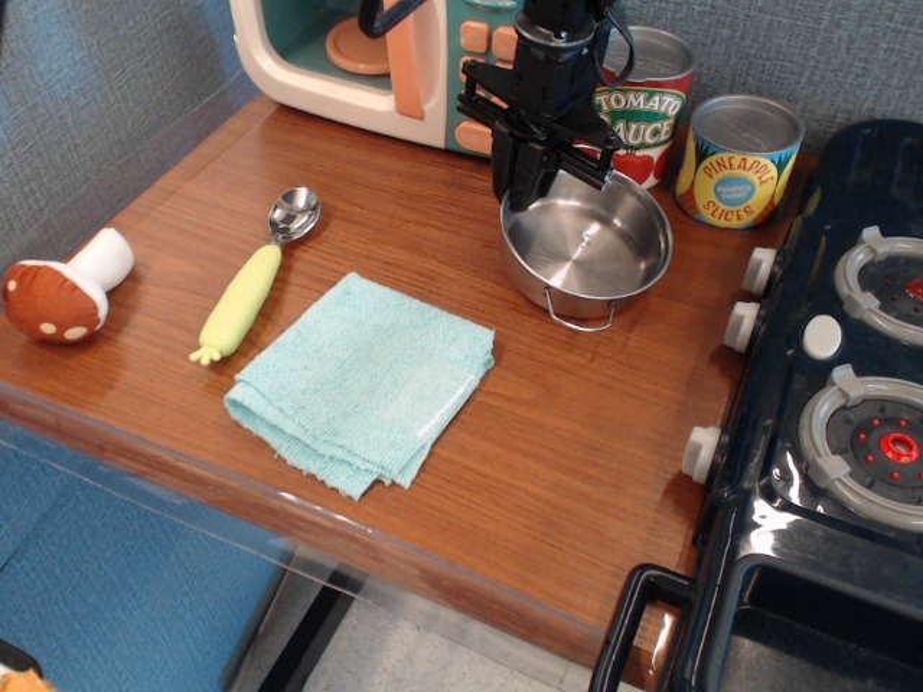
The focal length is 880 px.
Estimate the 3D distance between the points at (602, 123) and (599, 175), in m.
0.03
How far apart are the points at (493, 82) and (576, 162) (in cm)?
6.3
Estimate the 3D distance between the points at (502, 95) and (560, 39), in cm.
5.4
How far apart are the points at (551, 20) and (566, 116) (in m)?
0.05
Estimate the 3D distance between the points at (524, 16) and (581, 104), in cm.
6.2
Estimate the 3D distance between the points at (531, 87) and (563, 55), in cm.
2.8
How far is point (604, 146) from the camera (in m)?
0.45
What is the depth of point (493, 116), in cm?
48.6
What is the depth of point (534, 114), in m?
0.46
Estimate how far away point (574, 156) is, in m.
0.47
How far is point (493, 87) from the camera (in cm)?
47.0
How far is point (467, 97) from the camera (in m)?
0.49
